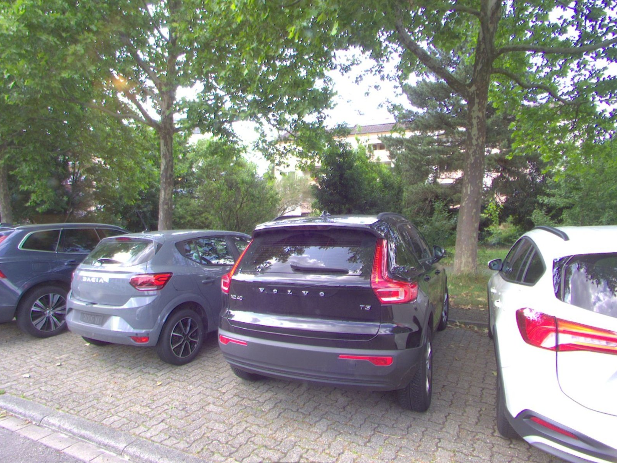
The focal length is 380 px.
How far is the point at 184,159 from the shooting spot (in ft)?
123

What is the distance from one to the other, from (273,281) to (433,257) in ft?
9.69

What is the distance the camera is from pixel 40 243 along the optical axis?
18.0 ft

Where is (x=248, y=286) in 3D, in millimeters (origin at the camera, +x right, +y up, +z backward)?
(-499, -440, -3128)

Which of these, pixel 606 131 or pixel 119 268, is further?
pixel 606 131

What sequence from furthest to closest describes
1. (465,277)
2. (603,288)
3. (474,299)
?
(465,277) → (474,299) → (603,288)

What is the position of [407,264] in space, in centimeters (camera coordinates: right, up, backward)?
(80, -25, -312)

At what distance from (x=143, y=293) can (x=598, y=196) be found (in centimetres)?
1782

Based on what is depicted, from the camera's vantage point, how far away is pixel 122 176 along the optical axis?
23.0m

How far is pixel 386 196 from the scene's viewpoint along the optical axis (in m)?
16.4

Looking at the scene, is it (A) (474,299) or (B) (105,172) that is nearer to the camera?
(A) (474,299)

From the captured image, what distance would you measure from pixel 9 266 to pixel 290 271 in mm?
4516

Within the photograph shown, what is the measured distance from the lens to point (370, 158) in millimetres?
18740

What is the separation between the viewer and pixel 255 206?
2032 cm

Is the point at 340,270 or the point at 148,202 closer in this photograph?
the point at 340,270

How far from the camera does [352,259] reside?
122 inches

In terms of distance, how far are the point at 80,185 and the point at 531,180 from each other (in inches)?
1175

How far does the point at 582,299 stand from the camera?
6.95 ft

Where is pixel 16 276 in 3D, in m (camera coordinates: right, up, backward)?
(-4.07, -0.60, -5.03)

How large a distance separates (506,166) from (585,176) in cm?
994

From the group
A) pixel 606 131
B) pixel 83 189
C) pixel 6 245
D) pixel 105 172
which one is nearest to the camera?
pixel 6 245

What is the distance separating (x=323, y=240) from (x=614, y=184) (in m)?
17.4

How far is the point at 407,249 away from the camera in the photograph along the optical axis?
3.28 meters
